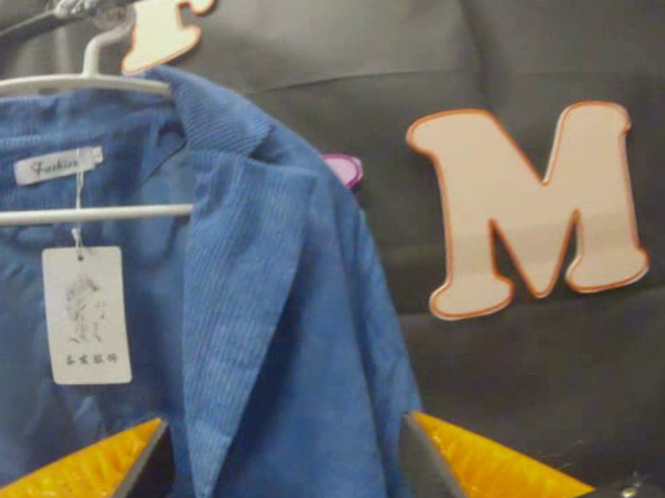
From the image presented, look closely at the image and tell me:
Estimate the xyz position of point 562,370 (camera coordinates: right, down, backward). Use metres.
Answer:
(0.344, 0.200, -0.555)

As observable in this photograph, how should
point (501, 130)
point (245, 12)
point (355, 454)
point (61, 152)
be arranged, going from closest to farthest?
point (61, 152)
point (355, 454)
point (501, 130)
point (245, 12)

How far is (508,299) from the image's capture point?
56.8 centimetres

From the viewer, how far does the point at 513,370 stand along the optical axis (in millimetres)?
565

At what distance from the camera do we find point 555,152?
1.810 ft

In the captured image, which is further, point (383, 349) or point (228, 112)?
point (383, 349)

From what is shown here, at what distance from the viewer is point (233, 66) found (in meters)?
0.638

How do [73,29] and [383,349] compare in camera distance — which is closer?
[383,349]

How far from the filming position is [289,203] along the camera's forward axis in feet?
0.795

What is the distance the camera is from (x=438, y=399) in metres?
0.575

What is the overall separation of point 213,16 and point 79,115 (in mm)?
581

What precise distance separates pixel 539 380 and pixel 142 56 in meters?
0.900

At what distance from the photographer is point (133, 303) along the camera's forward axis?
0.781ft

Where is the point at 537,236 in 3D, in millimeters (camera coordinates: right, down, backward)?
(285, -19, -556)

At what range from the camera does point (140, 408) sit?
23.3cm

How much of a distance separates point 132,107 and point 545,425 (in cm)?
67.8

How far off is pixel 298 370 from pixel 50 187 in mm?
195

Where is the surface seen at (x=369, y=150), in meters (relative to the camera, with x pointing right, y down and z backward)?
(0.053, -0.154, -0.590)

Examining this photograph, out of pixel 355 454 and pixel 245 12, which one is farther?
pixel 245 12

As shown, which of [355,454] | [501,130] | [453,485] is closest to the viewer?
[453,485]

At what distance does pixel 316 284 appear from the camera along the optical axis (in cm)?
26.1

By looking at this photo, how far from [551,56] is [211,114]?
0.601 meters

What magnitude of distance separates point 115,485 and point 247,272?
157 millimetres
